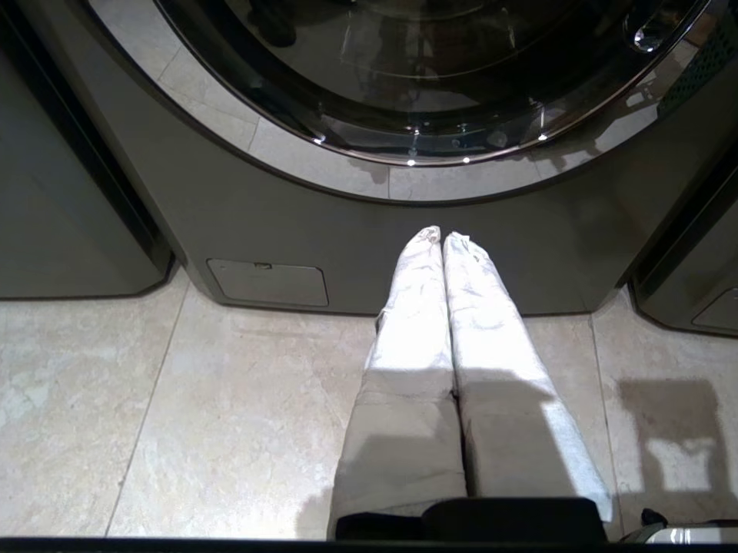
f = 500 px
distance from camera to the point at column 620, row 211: 56.7 centimeters
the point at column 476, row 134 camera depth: 47.6 centimeters
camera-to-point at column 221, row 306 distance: 83.1 centimeters
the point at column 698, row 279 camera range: 66.7 centimeters
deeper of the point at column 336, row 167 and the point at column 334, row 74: The point at column 336, row 167
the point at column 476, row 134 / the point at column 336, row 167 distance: 13.9 centimeters
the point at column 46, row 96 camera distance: 54.0 centimeters
